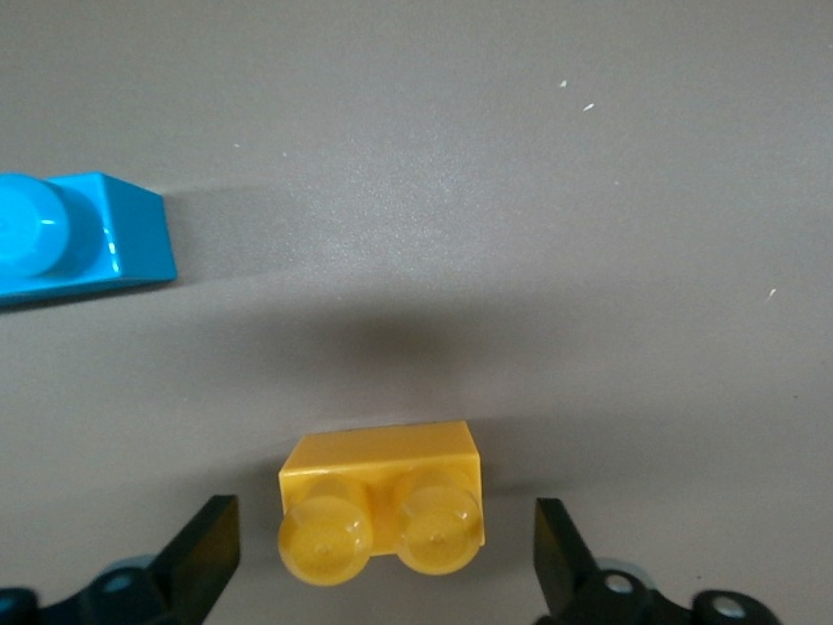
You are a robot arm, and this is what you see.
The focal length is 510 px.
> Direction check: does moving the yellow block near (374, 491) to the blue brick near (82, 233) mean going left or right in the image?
Left.
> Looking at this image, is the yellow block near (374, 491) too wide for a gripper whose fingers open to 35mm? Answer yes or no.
Yes.
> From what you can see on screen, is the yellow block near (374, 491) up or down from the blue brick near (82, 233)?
Down.
